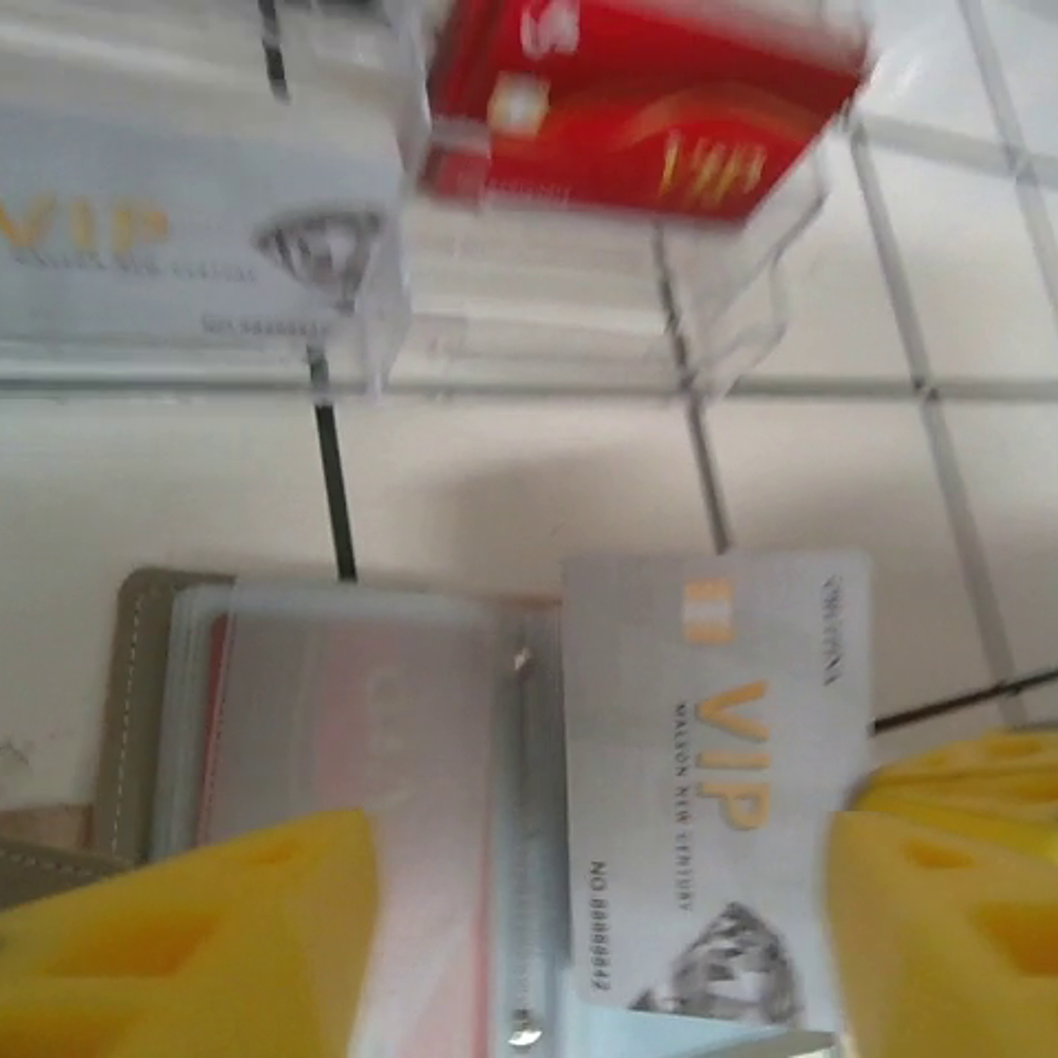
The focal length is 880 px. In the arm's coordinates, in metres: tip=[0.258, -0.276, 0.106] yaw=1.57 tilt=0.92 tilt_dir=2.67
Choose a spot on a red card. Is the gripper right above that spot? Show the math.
Red card: pixel (638, 100)
Going straight down, the gripper lands at: (351, 840)
Error right in the picture ≈ 0.024 m
Error up in the picture ≈ 0.139 m
Picture right, in the arm's axes = (cos(yaw), sin(yaw)) = (cos(1.57), sin(1.57)) = (0.001, 1.000)
Picture up, in the arm's axes = (-sin(yaw), cos(yaw)) = (-1.000, 0.001)
Move = error right × picture right + error up × picture up = 0.024 × (0.001, 1.000) + 0.139 × (-1.000, 0.001) = (-0.139, 0.024) m
Goal = tip + move = (0.258, -0.276) + (-0.139, 0.024) = (0.119, -0.252) m
Distance to move = √((-0.139)² + 0.024²) = 0.141 m
Lined up (within 0.02 m)? 0.141 ≥ 0.02, so no
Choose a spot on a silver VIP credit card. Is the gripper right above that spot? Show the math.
Silver VIP credit card: pixel (715, 783)
Going straight down, the gripper lands at: (351, 840)
Error right in the picture ≈ 0.049 m
Error up in the picture ≈ 0.010 m
Picture right, in the arm's axes = (cos(yaw), sin(yaw)) = (cos(1.57), sin(1.57)) = (0.001, 1.000)
Picture up, in the arm's axes = (-sin(yaw), cos(yaw)) = (-1.000, 0.001)
Move = error right × picture right + error up × picture up = 0.049 × (0.001, 1.000) + 0.010 × (-1.000, 0.001) = (-0.010, 0.049) m
Goal = tip + move = (0.258, -0.276) + (-0.010, 0.049) = (0.248, -0.227) m
Distance to move = √((-0.010)² + 0.049²) = 0.050 m
Lined up (within 0.02 m)? 0.050 ≥ 0.02, so no
